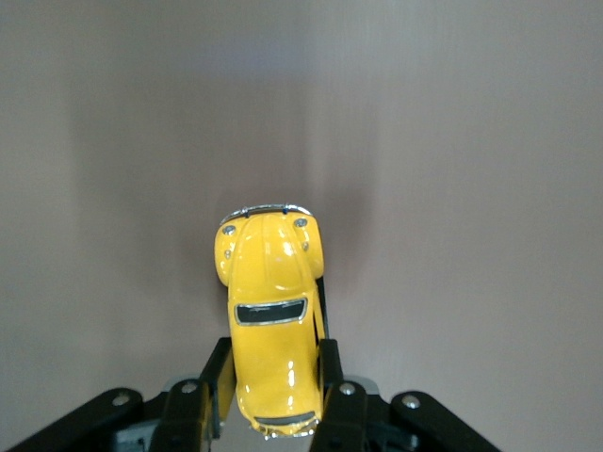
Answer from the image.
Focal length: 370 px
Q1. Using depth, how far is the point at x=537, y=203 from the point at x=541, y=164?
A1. In the real scene, the point at x=537, y=203 and the point at x=541, y=164 are separated by 18 millimetres, point to point.

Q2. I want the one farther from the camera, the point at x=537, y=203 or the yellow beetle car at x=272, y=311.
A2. Between the point at x=537, y=203 and the yellow beetle car at x=272, y=311, the object deeper in the scene is the point at x=537, y=203.

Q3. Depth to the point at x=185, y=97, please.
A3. As far as I can tell, the point at x=185, y=97 is 162 millimetres from the camera.

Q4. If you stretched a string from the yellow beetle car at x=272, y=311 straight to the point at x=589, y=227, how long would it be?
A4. The segment joining the yellow beetle car at x=272, y=311 and the point at x=589, y=227 has a length of 155 millimetres.

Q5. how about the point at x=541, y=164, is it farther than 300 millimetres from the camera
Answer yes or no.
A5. No.

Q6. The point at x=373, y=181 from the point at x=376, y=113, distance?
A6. A string stretched from the point at x=373, y=181 to the point at x=376, y=113 would measure 30 millimetres.

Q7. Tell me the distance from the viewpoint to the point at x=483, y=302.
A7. The camera's distance to the point at x=483, y=302 comes out to 178 millimetres.

